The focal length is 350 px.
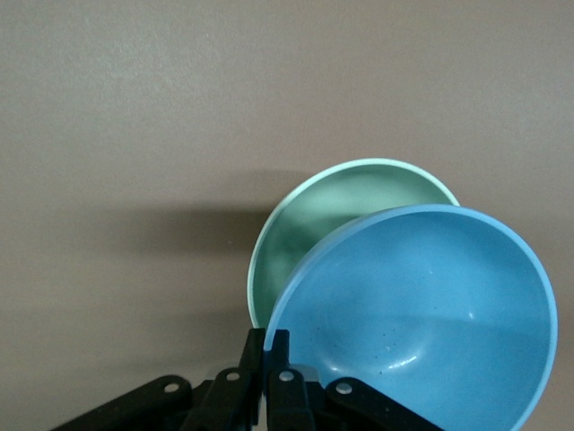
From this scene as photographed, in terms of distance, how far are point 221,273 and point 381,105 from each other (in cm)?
14.7

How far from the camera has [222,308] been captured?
0.225 m

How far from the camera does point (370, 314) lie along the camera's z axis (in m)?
0.184

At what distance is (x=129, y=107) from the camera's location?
0.191 metres

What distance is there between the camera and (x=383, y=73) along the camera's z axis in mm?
217

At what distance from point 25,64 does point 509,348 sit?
27.5cm

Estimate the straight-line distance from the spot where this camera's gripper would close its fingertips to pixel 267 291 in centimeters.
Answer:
4.4

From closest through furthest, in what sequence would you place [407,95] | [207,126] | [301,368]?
1. [301,368]
2. [207,126]
3. [407,95]

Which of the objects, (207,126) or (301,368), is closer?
(301,368)

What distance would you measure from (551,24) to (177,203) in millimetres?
273

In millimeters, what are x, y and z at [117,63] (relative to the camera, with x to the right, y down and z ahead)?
(-92, -84, 185)

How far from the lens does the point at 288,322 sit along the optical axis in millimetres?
169

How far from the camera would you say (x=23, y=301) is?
0.653 feet

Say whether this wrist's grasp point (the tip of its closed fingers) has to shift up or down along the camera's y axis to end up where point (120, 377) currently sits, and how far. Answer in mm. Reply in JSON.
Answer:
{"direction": "down", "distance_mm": 39}

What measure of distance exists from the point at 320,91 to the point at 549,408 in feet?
1.110

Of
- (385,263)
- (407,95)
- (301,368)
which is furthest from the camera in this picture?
(407,95)

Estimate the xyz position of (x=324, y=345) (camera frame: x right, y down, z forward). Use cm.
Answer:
(1.8, 6.5, 17.9)

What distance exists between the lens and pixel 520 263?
146mm

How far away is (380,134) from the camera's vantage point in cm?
22.4

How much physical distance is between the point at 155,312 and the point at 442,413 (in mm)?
170

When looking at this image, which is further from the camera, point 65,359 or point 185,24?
point 65,359

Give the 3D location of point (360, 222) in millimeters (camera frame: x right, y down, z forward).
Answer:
(28, 1, 136)

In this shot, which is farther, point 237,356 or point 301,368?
point 237,356

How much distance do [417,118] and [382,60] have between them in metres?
0.044

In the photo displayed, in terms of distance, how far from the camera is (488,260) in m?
0.158

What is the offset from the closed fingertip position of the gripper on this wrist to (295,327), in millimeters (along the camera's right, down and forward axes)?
(13, -9, 6)

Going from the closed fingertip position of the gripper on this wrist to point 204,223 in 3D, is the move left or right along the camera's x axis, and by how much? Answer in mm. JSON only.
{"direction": "left", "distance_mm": 42}
